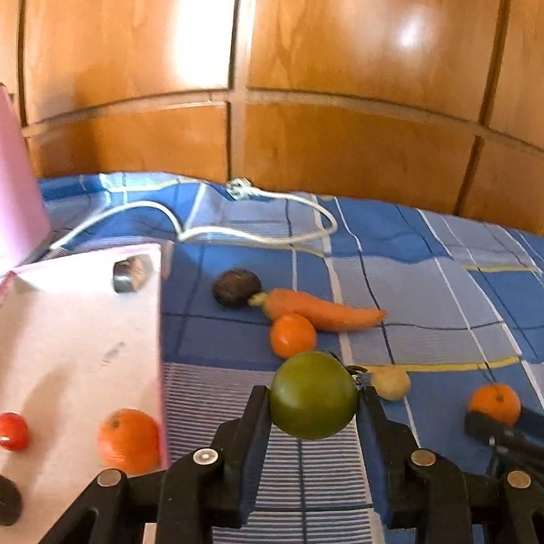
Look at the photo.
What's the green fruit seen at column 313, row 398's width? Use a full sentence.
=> The physical width of the green fruit seen at column 313, row 398 comes out to 32 mm.
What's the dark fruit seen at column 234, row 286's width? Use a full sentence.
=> The physical width of the dark fruit seen at column 234, row 286 comes out to 40 mm.
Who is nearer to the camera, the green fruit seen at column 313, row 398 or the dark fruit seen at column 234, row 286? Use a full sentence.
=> For the green fruit seen at column 313, row 398 versus the dark fruit seen at column 234, row 286, closer to the camera is the green fruit.
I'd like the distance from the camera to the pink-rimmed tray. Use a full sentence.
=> The photo places the pink-rimmed tray at a depth of 209 mm.
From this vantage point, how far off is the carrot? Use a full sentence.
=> The carrot has a depth from the camera of 265 mm.
